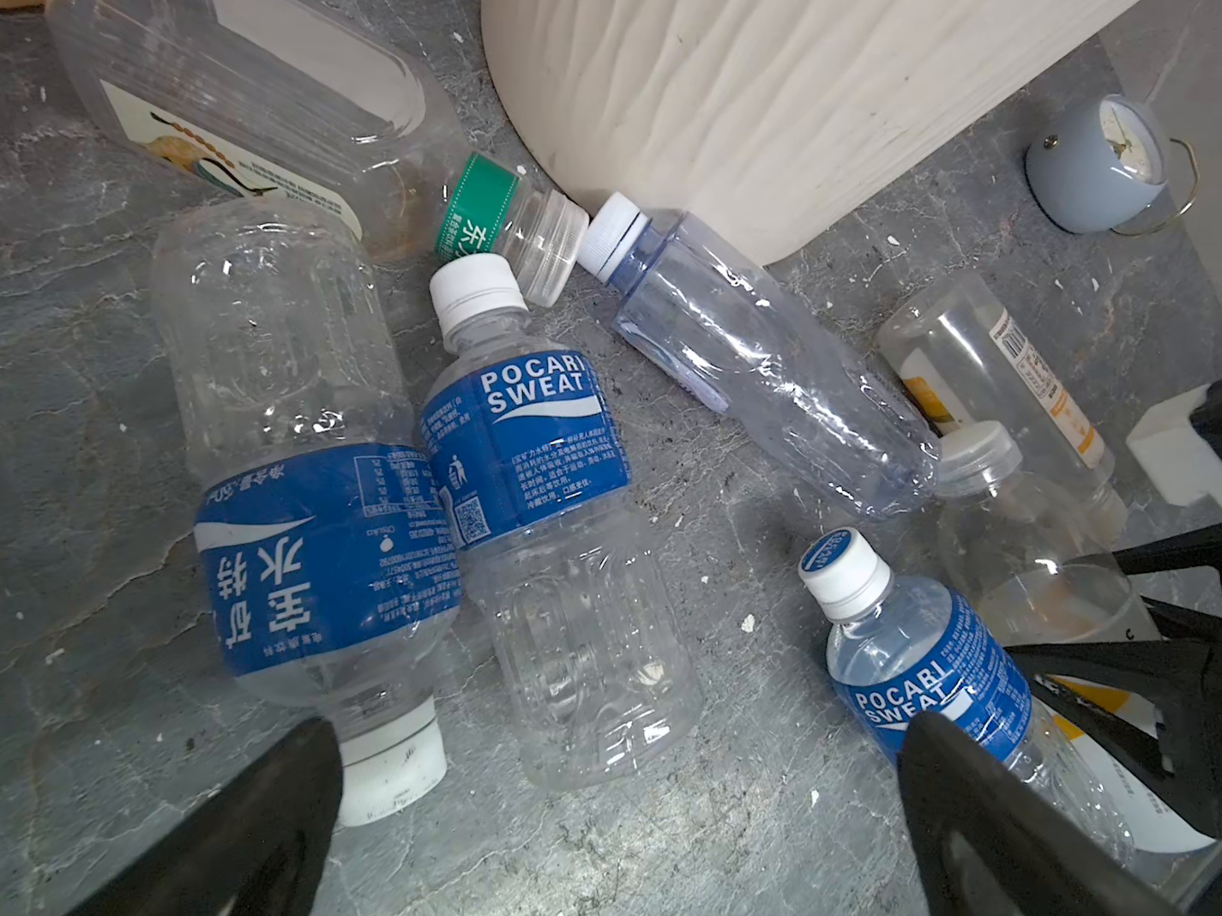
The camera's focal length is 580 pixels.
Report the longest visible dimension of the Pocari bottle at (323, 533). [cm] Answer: 16.1
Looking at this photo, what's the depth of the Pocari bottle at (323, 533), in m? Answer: 0.145
